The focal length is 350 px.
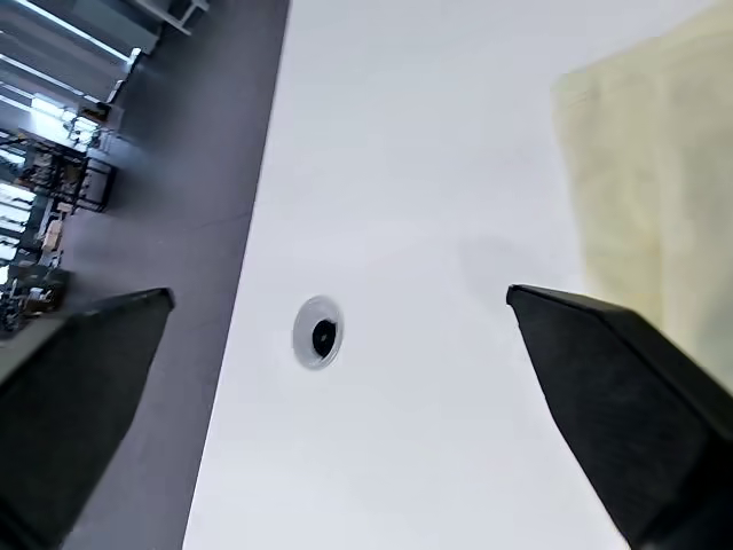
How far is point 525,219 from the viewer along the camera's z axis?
0.201 m

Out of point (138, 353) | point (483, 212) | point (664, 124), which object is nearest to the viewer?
point (138, 353)

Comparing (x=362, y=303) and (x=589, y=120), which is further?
(x=362, y=303)

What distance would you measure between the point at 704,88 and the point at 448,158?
0.455ft

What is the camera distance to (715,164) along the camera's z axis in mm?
145

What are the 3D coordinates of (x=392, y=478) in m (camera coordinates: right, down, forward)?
(0.016, 0.118, 0.217)

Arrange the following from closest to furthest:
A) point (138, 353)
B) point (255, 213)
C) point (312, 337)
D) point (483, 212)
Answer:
point (138, 353) → point (483, 212) → point (312, 337) → point (255, 213)

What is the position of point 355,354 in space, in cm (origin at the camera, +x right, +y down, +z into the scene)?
(-0.8, 5.0, 27.0)

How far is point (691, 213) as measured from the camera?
0.482 ft

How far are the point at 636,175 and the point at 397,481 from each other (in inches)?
8.26

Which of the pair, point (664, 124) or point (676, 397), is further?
point (664, 124)

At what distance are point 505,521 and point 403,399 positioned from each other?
8.4 cm

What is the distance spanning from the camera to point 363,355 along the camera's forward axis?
26.3 centimetres

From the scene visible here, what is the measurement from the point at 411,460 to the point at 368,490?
42 mm

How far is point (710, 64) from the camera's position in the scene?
0.502ft

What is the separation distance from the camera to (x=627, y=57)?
182mm

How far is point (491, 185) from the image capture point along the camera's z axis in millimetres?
223

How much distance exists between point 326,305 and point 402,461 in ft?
0.479

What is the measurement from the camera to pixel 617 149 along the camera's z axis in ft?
0.572

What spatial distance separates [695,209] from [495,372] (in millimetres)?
114

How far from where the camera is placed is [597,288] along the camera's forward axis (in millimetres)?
165

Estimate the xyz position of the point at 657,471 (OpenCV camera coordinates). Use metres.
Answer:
(0.044, 0.027, 0.052)
